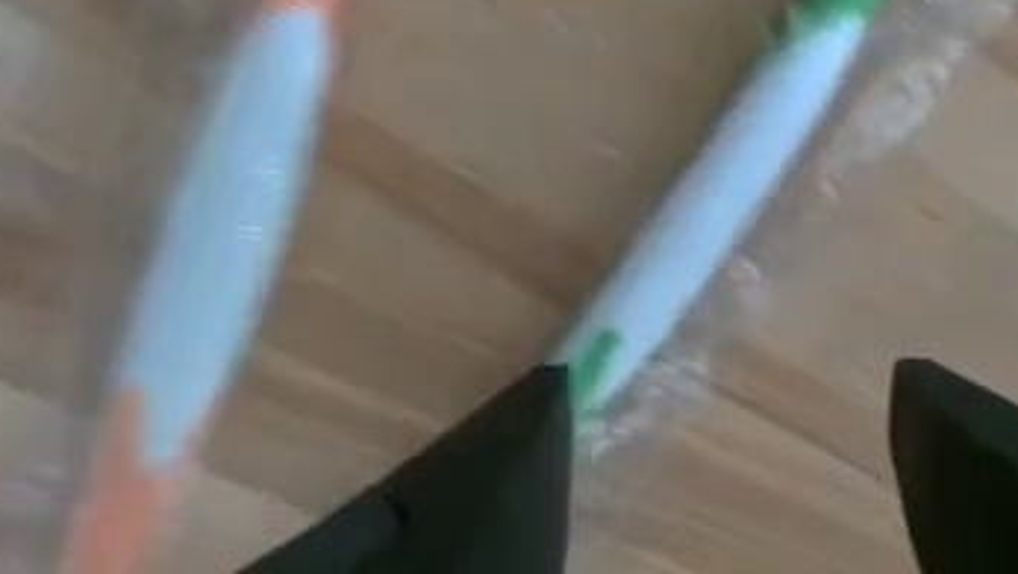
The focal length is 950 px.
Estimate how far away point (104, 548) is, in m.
0.127
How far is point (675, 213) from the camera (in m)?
0.127
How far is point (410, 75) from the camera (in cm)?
11.6
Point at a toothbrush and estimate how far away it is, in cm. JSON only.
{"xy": [719, 198], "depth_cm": 12.7}
